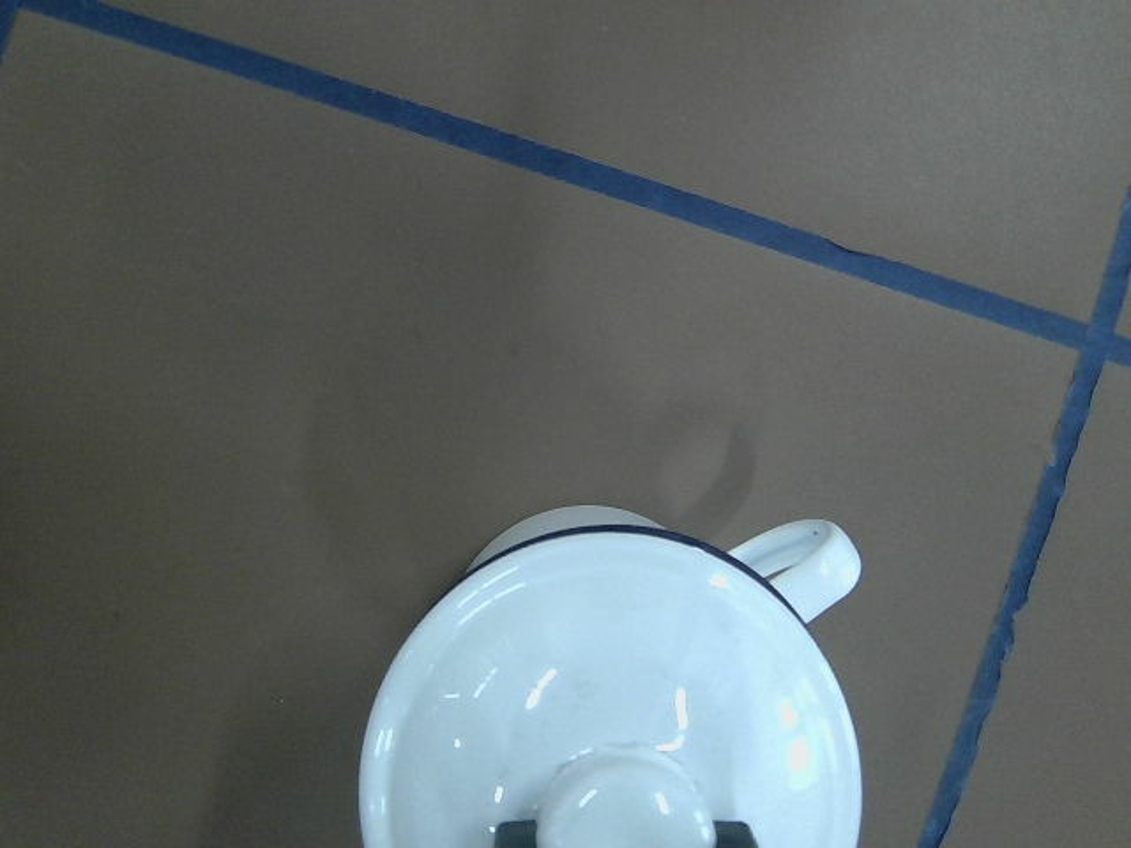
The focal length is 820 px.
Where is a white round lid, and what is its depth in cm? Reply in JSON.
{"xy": [591, 640], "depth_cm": 17.3}
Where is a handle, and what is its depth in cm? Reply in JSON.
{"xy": [806, 557], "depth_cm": 22.6}
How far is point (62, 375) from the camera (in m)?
0.278
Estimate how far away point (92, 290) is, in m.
0.278
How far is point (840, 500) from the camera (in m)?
0.288
